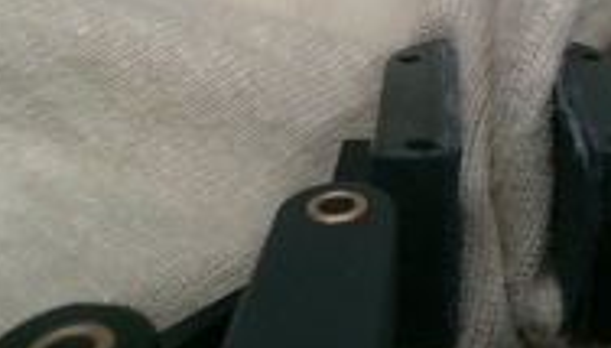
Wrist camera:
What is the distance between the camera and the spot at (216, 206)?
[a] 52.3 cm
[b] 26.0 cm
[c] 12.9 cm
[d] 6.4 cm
c
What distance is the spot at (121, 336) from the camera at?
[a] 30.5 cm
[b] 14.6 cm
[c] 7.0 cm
c
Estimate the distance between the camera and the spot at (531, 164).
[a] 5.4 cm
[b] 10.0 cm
b
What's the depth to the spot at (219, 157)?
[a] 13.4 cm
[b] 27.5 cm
a
